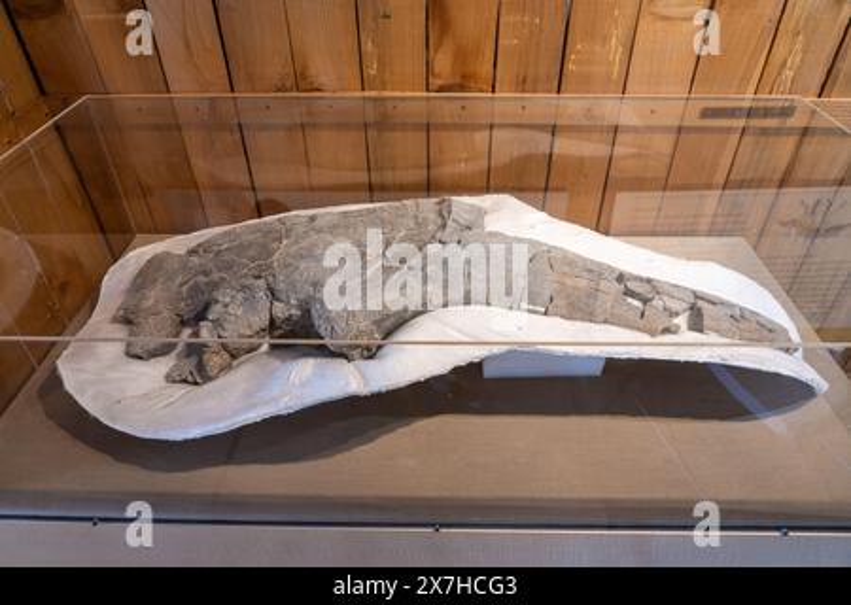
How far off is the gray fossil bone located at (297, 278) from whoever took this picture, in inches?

Roughly 50 in

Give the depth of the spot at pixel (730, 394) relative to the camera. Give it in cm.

Roughly 129 cm

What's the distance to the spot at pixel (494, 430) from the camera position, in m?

Roughly 1.26 m

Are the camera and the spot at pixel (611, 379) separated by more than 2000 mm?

No

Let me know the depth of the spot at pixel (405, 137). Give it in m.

Roughly 1.60 m

